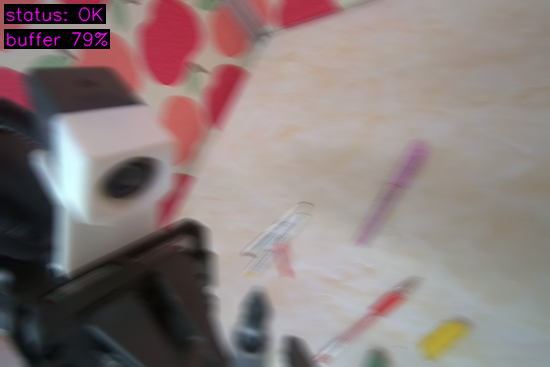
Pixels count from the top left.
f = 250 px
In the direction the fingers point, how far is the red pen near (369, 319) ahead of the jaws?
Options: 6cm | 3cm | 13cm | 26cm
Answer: 13cm
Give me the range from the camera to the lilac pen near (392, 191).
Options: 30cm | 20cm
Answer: 30cm
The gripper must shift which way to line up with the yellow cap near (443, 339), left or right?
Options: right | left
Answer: right
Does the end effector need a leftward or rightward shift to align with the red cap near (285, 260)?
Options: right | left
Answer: right
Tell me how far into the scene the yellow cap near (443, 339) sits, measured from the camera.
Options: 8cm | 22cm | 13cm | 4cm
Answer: 22cm
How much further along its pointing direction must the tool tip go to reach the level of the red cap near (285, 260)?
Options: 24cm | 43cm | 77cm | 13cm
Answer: 24cm
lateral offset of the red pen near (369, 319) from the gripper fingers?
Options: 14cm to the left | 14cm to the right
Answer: 14cm to the right
